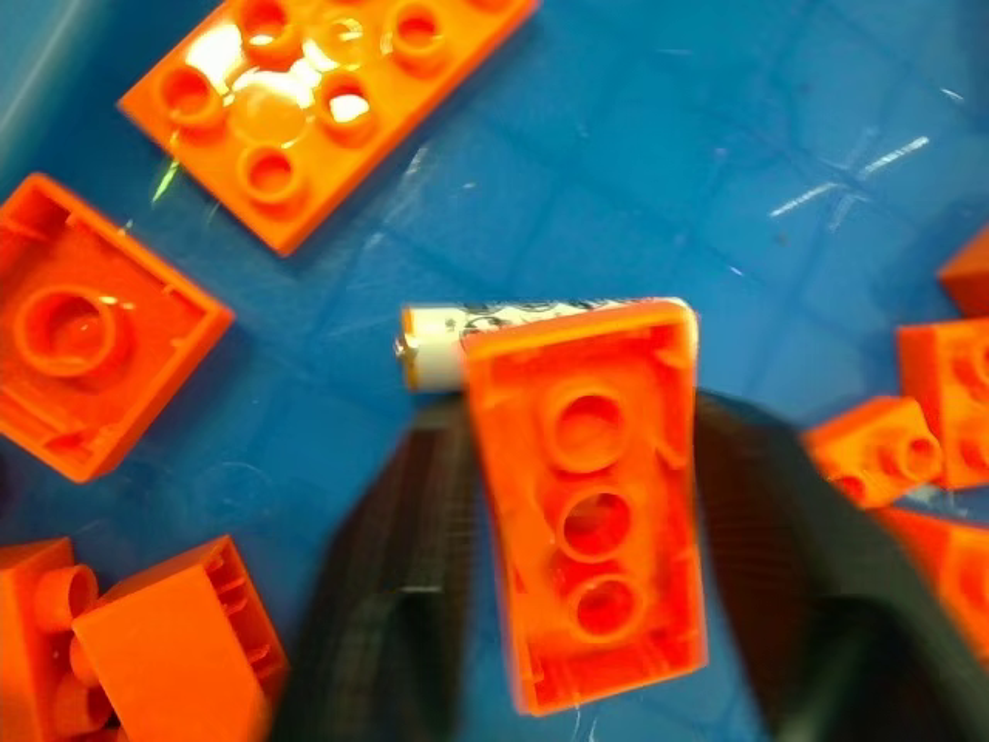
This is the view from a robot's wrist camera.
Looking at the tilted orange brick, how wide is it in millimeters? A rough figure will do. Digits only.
30
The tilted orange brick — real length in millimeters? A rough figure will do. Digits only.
58
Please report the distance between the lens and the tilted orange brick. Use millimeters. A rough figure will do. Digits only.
90
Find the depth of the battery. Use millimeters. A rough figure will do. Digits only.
96
